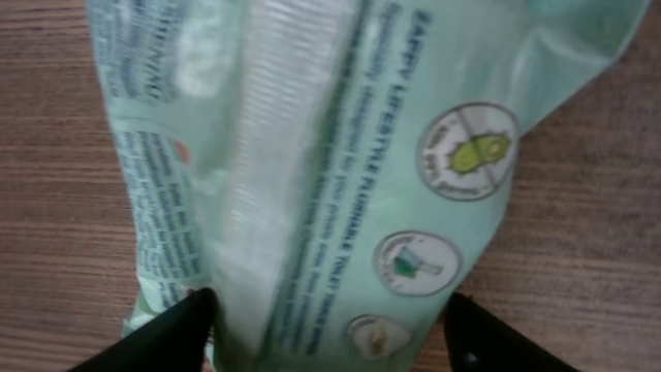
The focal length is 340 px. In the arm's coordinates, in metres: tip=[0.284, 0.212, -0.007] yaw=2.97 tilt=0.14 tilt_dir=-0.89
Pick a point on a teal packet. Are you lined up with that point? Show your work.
Teal packet: pixel (320, 208)
Going straight down, the gripper lands at: (326, 308)
Gap right in the picture ≈ 0.001 m
Gap up in the picture ≈ 0.038 m
Picture right, in the arm's axes = (cos(yaw), sin(yaw)) = (cos(2.97), sin(2.97)) = (-0.985, 0.171)
Picture up, in the arm's axes = (-sin(yaw), cos(yaw)) = (-0.171, -0.985)
Move = gap right * picture right + gap up * picture up = 0.001 * (-0.985, 0.171) + 0.038 * (-0.171, -0.985) = (-0.007, -0.037) m
New position = tip + move = (0.284, 0.212) + (-0.007, -0.037) = (0.277, 0.175) m
Distance to move = sqrt((-0.007)^2 + (-0.037)^2) = 0.038 m
Lined up (within 0.02 m)? 0.038 >= 0.02, so no
